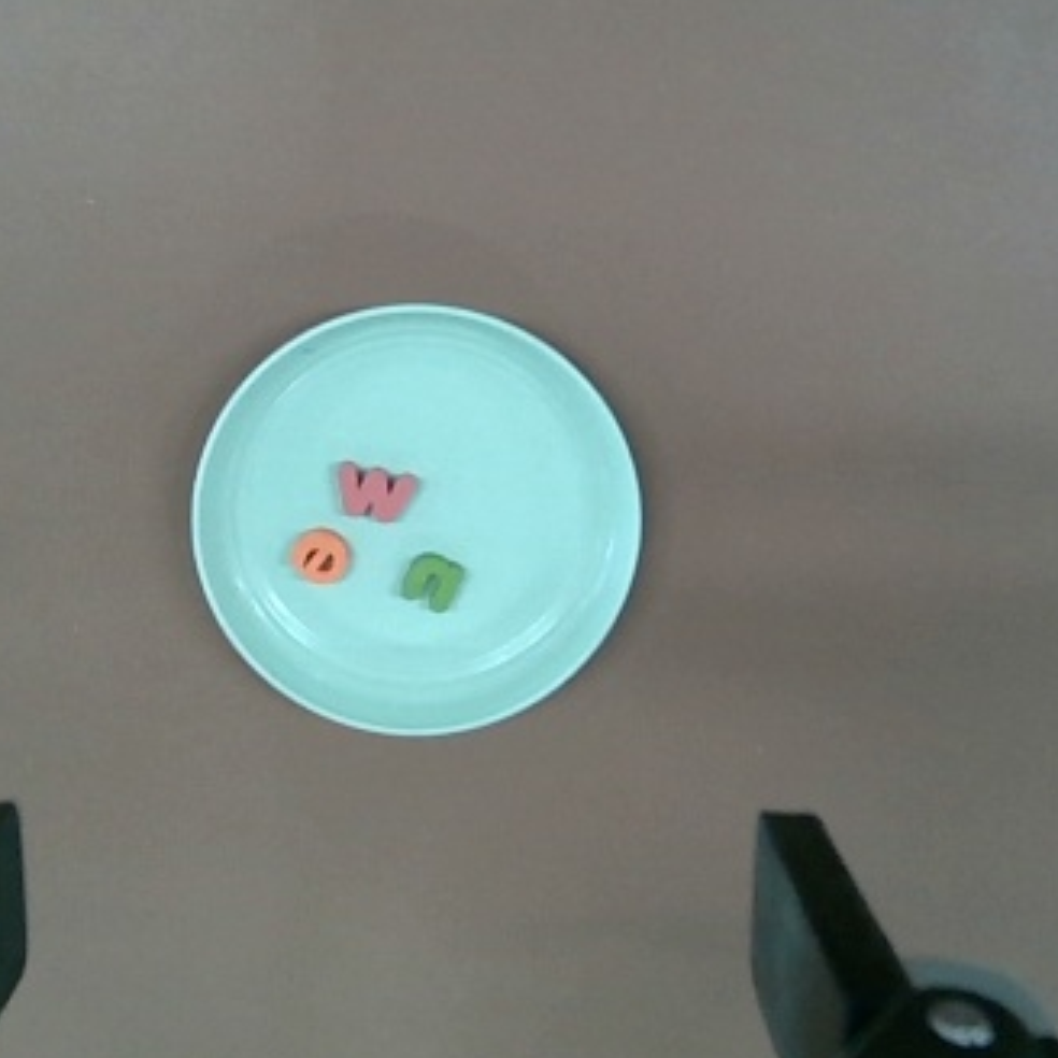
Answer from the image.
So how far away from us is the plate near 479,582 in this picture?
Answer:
It's about 582 mm away.
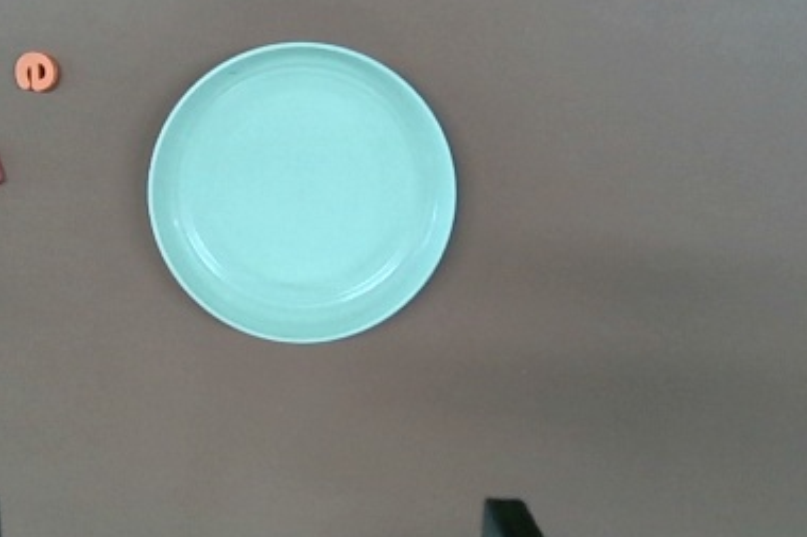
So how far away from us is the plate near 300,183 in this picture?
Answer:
It's about 552 mm away.
